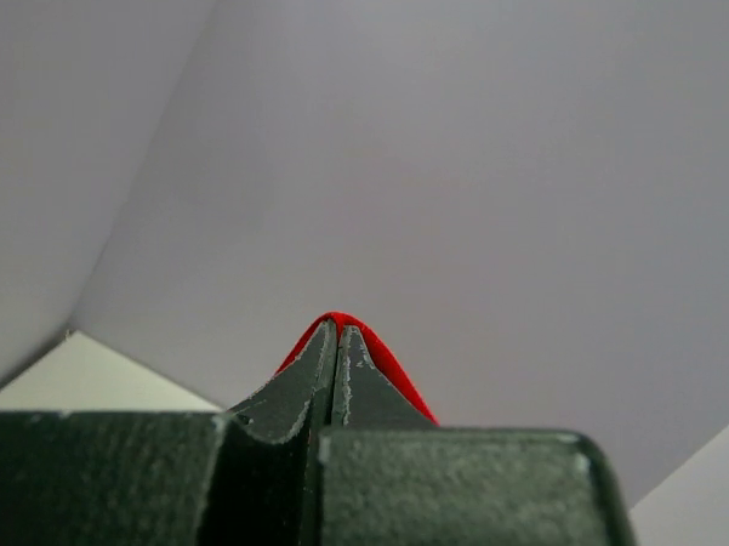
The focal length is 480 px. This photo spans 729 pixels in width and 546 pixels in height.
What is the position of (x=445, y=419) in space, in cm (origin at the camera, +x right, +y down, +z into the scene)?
(16.3, 29.4, 95.0)

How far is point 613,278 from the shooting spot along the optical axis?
832 mm

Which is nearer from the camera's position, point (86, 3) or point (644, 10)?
point (86, 3)

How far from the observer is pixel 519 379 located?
913 mm

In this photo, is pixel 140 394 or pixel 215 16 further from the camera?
pixel 140 394

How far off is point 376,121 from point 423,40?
5.37 inches

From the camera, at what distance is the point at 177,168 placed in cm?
79.2

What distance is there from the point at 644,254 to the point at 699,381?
300 mm

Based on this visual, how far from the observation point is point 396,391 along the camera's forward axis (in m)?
0.092

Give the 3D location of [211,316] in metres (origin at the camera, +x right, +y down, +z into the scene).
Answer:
(-0.287, 0.081, 0.887)

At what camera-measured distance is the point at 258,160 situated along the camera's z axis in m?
0.785

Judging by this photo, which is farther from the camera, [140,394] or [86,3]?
[140,394]

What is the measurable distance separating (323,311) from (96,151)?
1.454 ft

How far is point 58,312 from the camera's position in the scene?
2.669 feet

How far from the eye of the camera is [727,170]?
0.755 m

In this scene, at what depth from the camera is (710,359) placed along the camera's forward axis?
883mm

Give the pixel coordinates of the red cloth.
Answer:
(387, 367)

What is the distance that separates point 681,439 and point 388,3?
98.3cm
